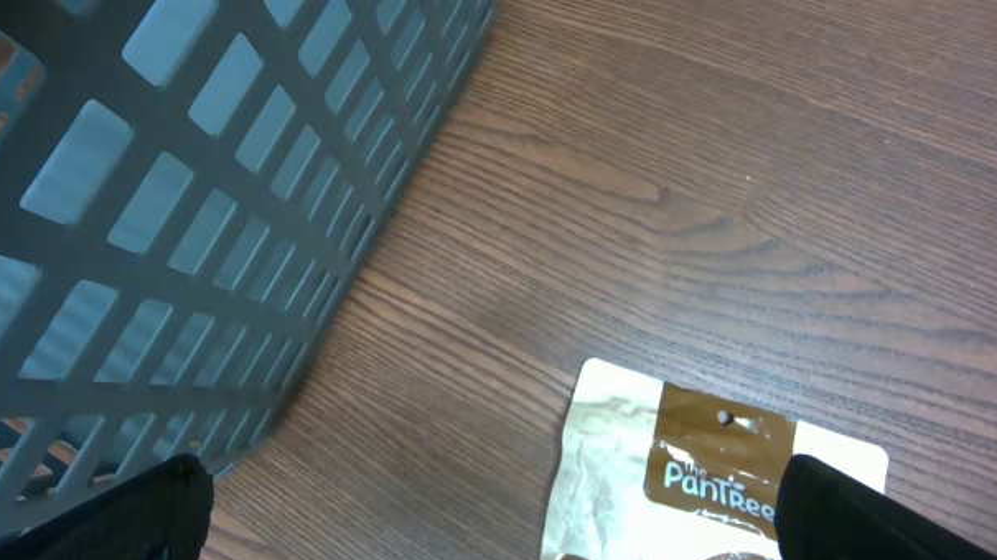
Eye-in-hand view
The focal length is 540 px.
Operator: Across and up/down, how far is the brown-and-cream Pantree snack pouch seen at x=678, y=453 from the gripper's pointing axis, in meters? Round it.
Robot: Aligning the claw with the brown-and-cream Pantree snack pouch seen at x=678, y=453 in the gripper's own frame takes 0.10m right and 0.11m down.
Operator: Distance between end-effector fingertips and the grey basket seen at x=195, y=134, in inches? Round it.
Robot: Approximately 5in.
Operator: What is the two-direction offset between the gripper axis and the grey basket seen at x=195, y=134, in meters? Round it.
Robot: The sideways and vertical offset from the gripper's axis to the grey basket seen at x=195, y=134 is 0.08m left and 0.05m up.
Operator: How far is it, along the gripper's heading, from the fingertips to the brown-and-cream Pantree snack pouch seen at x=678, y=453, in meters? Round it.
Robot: It's 0.13m.
